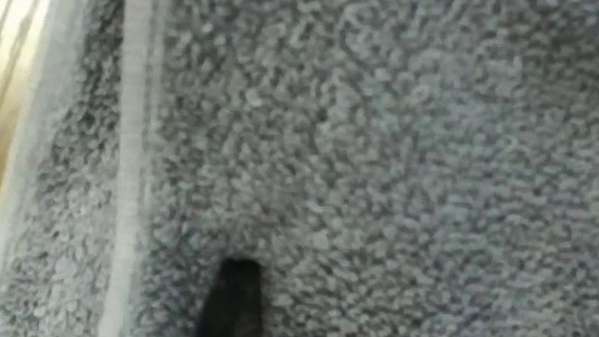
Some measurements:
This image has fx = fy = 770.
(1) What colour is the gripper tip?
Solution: Black
(2) Depth reading at the point at (32,210)?
Solution: approximately 0.157 meters
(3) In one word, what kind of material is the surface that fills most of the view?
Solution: Fabric
(4) Checking: how far is the point at (32,210) from the point at (388,130)?
Solution: approximately 0.073 meters
(5) Could you estimate how far the point at (390,89) is from the camera?
Solution: approximately 0.144 meters
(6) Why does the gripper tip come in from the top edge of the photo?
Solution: It doesn't; it comes in from the bottom edge.
(7) Can you measure the point at (390,89) to the towel at (441,116)?
Solution: approximately 0.011 meters
